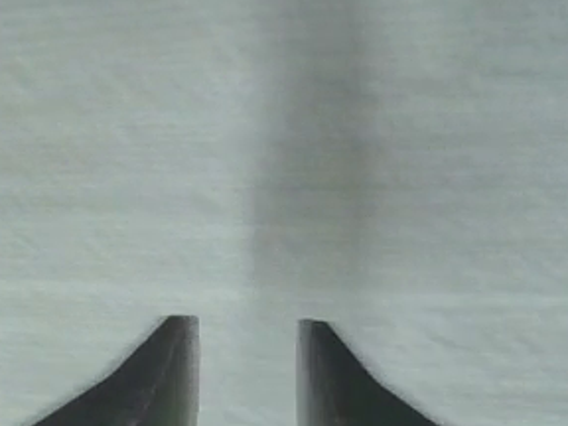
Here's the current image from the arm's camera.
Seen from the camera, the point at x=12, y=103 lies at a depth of 203 mm.
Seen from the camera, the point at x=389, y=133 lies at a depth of 185 mm.
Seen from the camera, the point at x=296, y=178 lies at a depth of 192 mm.
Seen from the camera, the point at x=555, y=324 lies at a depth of 188 mm.
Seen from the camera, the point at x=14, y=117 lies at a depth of 204 mm.
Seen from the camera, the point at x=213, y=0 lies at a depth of 186 mm.
